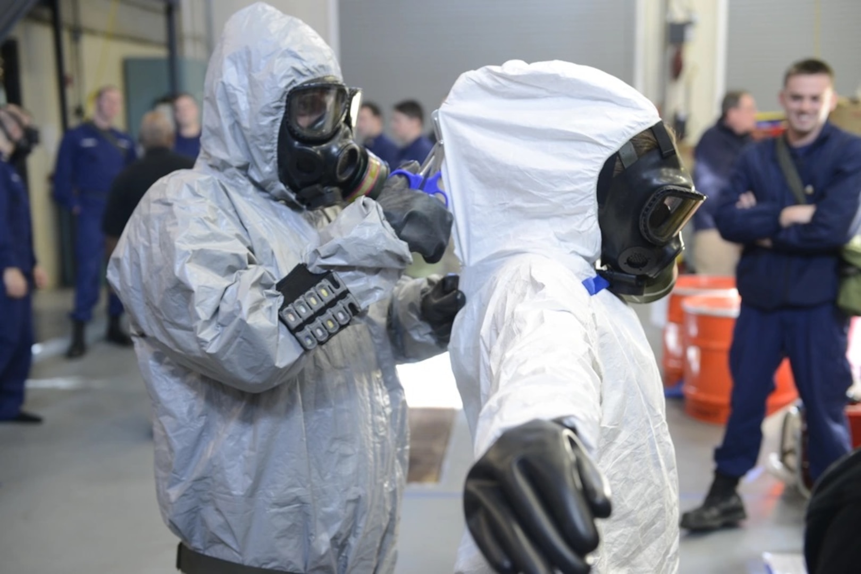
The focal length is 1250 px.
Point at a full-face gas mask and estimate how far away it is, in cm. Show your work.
Pixel: (644, 219)
Edges: (634, 301), (656, 124)
Apparent size = √((656 − 634)² + (301 − 124)²) = 178 px
Actual size ≈ 28.4 cm
Depth = focal length × actual size / apparent size = 1250 × 28.4 / 178 = 199.4 cm
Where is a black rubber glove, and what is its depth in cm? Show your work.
Pixel: (416, 216)
Edges: (390, 177), (442, 257)
Apparent size = √((442 − 390)² + (257 − 177)²) = 95 px
Actual size ≈ 16.0 cm
Depth = focal length × actual size / apparent size = 1250 × 16.0 / 95 = 210.5 cm
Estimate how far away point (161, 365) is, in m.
2.190
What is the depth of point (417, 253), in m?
2.136
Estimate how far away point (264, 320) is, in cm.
202.3
